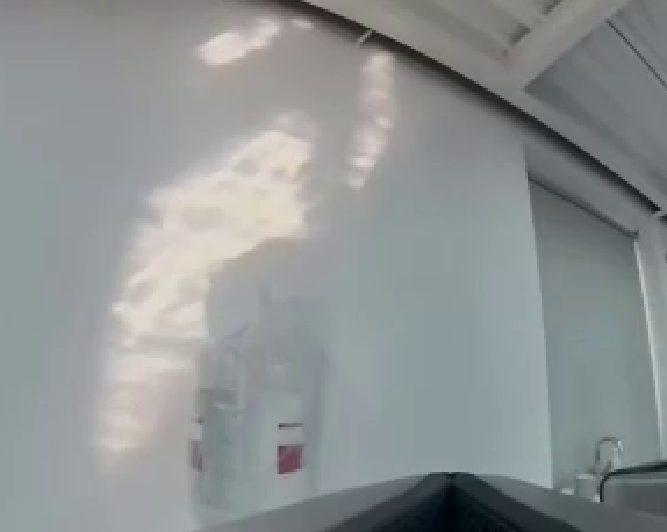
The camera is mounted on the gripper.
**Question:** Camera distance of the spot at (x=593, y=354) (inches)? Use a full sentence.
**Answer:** Along the camera's viewing axis, the spot at (x=593, y=354) is 61.6in out.

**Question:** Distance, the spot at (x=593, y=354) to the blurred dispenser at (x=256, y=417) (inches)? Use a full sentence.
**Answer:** A straight line from the spot at (x=593, y=354) to the blurred dispenser at (x=256, y=417) would be 72.8in long.

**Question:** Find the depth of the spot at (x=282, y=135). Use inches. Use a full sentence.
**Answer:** The camera sees the spot at (x=282, y=135) at a depth of 47.5in.

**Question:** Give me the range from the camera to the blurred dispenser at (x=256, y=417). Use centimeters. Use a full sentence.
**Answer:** The range from the camera to the blurred dispenser at (x=256, y=417) is 65.7cm.

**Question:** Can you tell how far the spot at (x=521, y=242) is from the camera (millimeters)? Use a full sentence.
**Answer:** In this image, the depth of the spot at (x=521, y=242) is roughly 1403mm.

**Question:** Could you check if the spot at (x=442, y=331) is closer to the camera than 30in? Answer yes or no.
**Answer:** no

